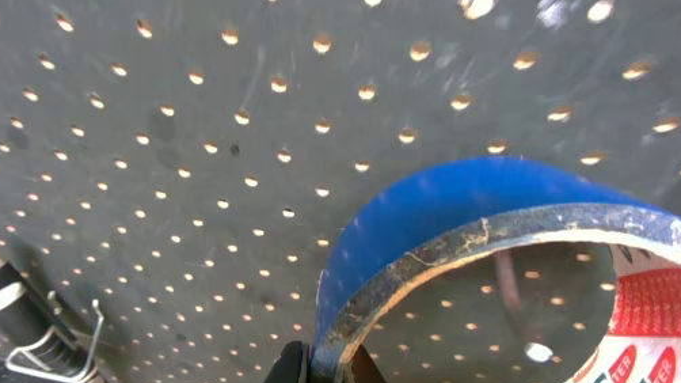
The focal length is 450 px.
What distance separates the pegboard @ (x=163, y=126) from the camera?
About 0.153 meters

What distance separates the surface at (x=513, y=68) from the camera?
About 0.123 meters

What distance separates the surface at (x=284, y=372) from the camera?
About 0.081 meters

What distance separates the surface at (x=577, y=117) from the camera?
About 0.128 meters

What distance separates the surface at (x=380, y=379) from the camera?
About 0.079 meters

What distance separates the surface at (x=223, y=291) from the camera?
About 0.209 meters

Need depth of the surface at (x=144, y=37) from the camera.
About 0.133 meters

